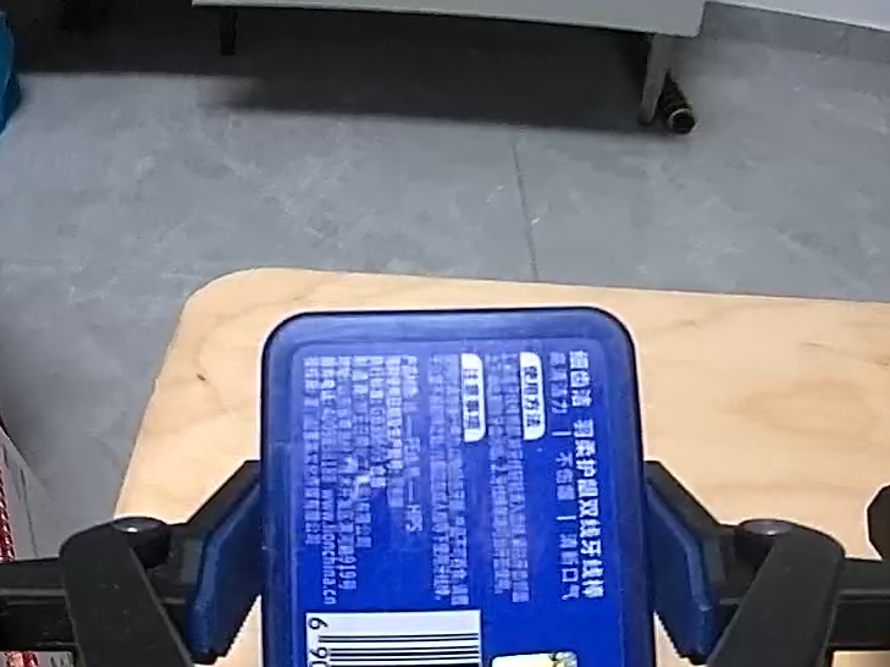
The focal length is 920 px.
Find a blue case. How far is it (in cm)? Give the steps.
Position in the image: (455, 568)
Edge pixels: (264, 541), (642, 533)
Apparent size = √((642 − 264)² + (541 − 533)²) = 378 px
True size ≈ 5.4 cm
Distance from the camera = focal length × true size / apparent size = 920 × 5.4 / 378 = 13.1 cm
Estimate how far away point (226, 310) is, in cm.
29.1
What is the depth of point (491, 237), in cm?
99.1
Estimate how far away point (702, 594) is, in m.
0.11
